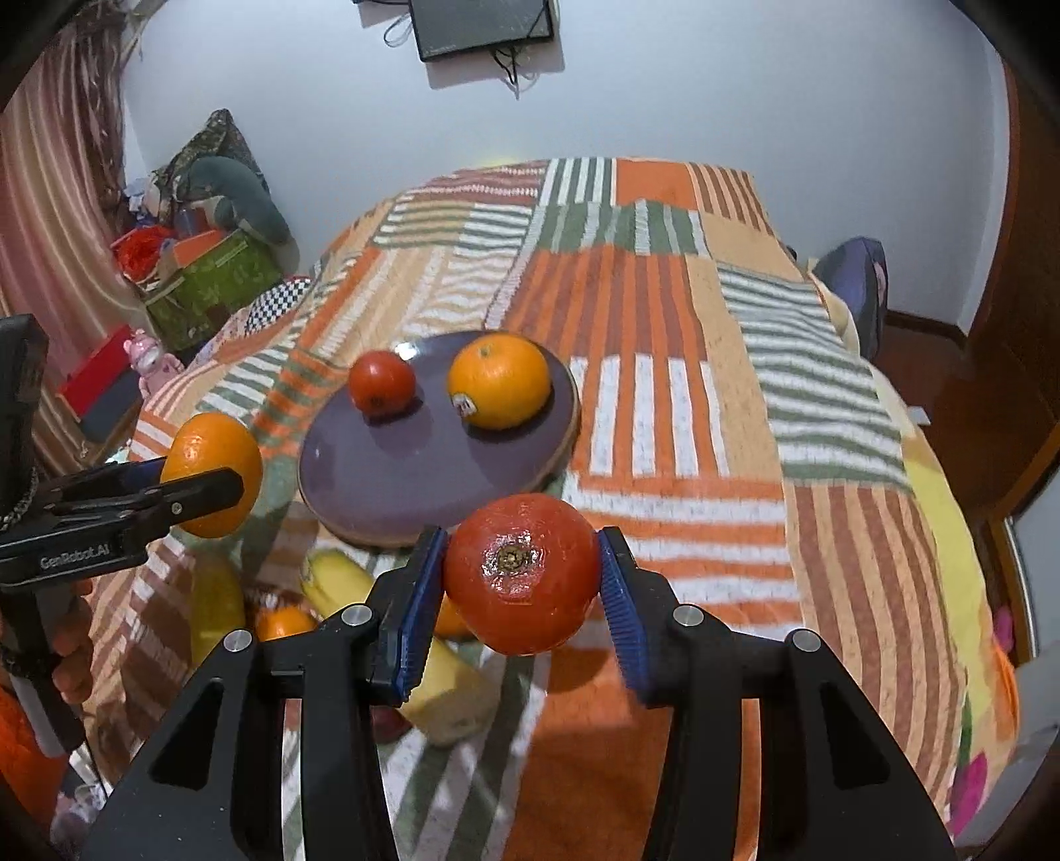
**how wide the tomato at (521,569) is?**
about 42 millimeters

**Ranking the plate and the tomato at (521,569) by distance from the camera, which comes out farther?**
the plate

